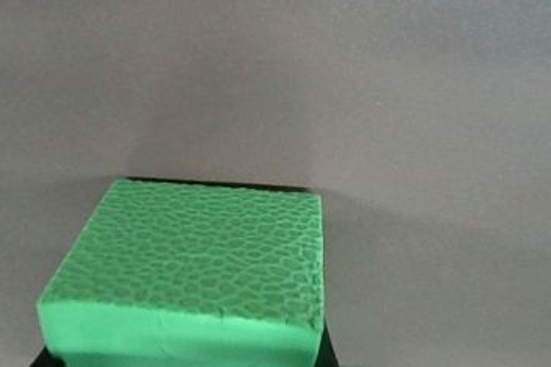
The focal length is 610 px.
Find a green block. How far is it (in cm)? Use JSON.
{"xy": [183, 306], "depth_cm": 11.9}
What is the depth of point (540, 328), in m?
0.186
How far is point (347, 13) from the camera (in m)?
0.161
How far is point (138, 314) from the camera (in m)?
0.118
